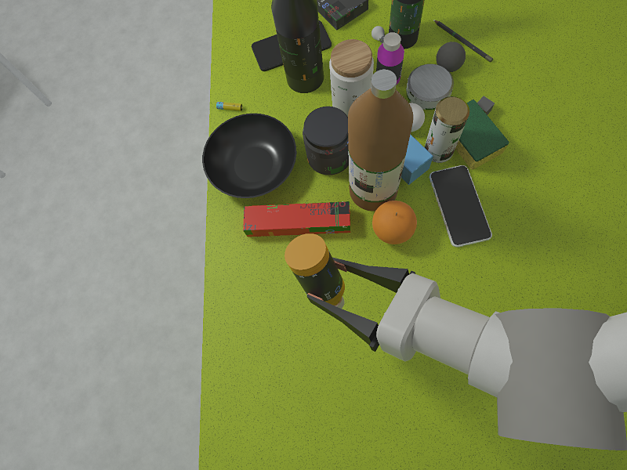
Input: Estimate how far from the lens the phone @ [460, 206] is. Give it in centimeters. Round it.
Output: About 81 cm from the camera.
Input: Taking 500 cm as the threshold, is the point at [97, 65] beyond it from the camera? (yes/no)
Output: No.
Input: Which has the larger distance to the camera, the bowl @ [249, 155] or the jar @ [349, 72]?
Output: The farther one is the bowl.
Input: How far from the camera would you say the sponge @ [480, 138] is? Give it in centimeters. Round it.
Output: Its depth is about 82 cm.
Input: Let me know the depth of the point at [413, 386]. Give it in centimeters. Round it.
Output: Looks like 73 cm.
